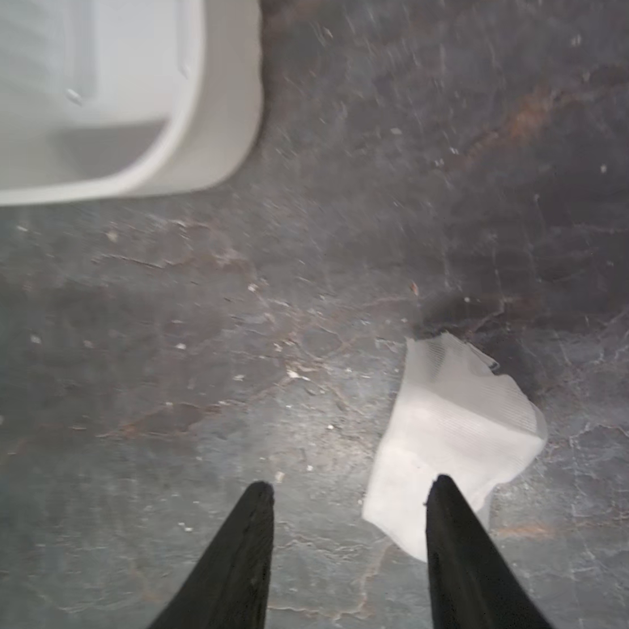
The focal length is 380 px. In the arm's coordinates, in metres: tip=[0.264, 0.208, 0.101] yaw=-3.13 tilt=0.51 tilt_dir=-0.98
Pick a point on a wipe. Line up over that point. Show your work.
Wipe: pixel (452, 436)
Spot straight below the gripper: (389, 427)
Error right in the image ≈ 0.024 m
Error up in the image ≈ 0.000 m
Image right, in the arm's axes = (cos(yaw), sin(yaw)) = (cos(-3.13), sin(-3.13)) = (-1.000, -0.012)
Image up, in the arm's axes = (-sin(yaw), cos(yaw)) = (0.012, -1.000)
Move = error right · image right + error up · image up = 0.024 · (-1.000, -0.012) + 0.000 · (0.012, -1.000) = (-0.024, 0.000) m
New position = tip + move = (0.264, 0.208) + (-0.024, 0.000) = (0.240, 0.208) m
Length of the move = √((-0.024)² + 0.000²) = 0.024 m
Lined up to begin with (within 0.02 m)? 0.024 ≥ 0.02, so no
